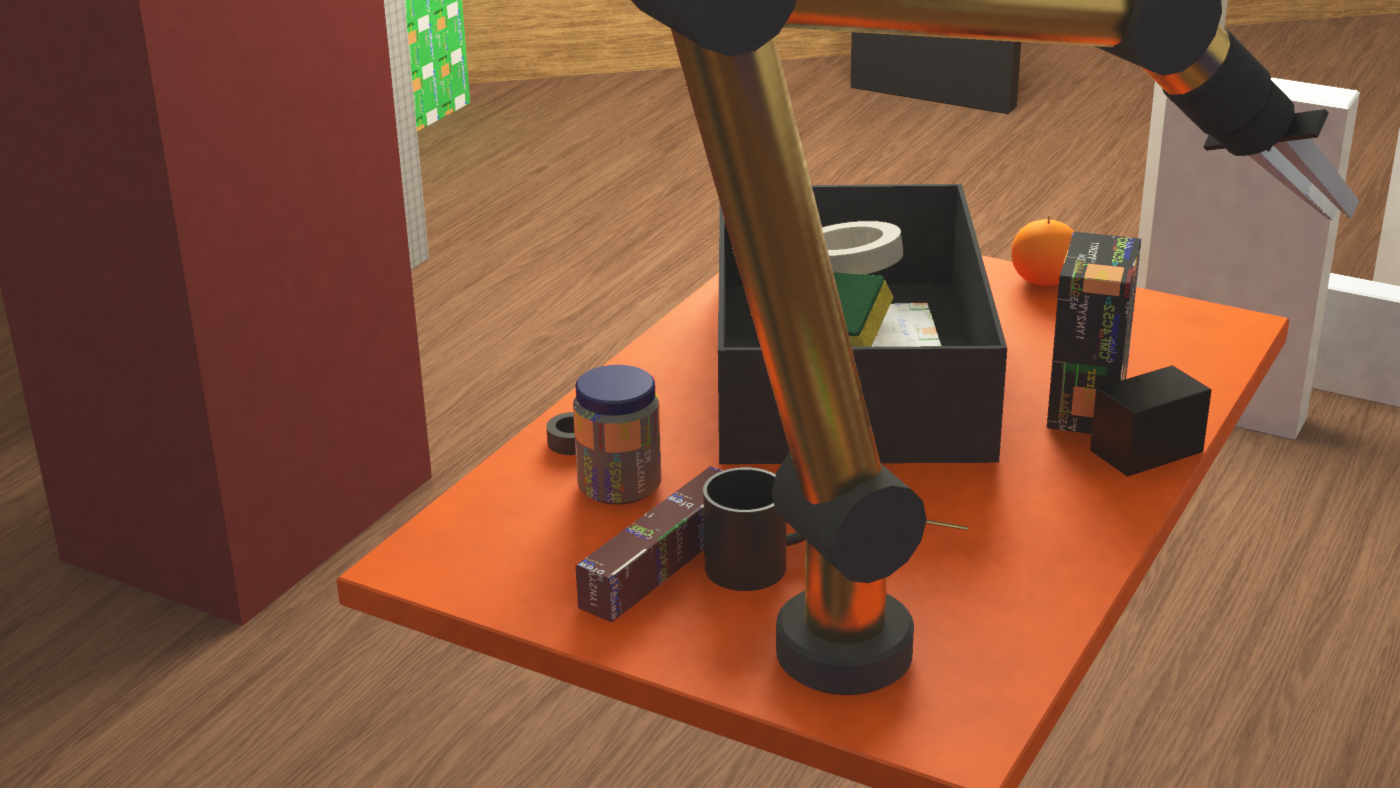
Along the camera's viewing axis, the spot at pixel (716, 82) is 117 centimetres out.
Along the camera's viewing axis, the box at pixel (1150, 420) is 169 centimetres out.
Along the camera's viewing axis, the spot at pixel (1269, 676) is 289 centimetres out.
